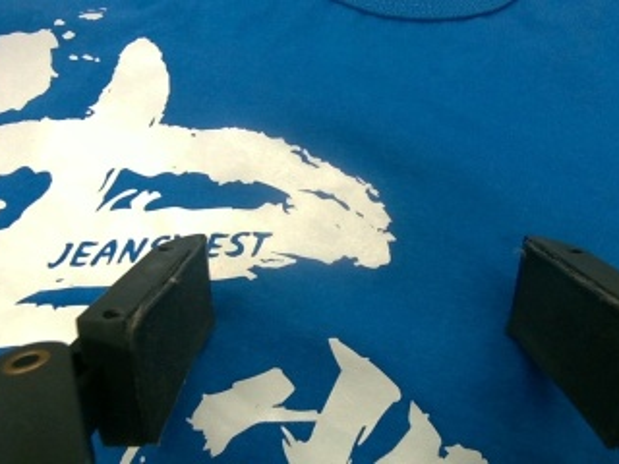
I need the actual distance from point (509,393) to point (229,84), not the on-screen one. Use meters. 0.119 m
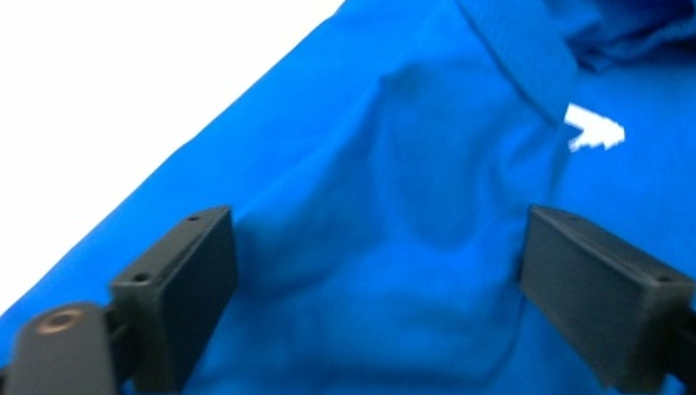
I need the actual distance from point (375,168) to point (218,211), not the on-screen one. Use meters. 0.050 m
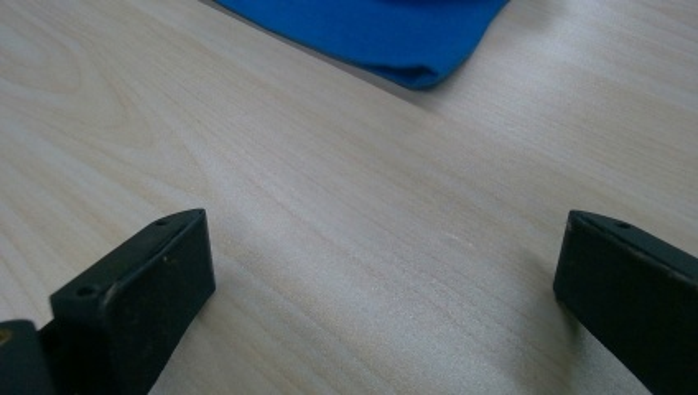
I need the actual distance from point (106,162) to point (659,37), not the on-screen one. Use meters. 0.222 m
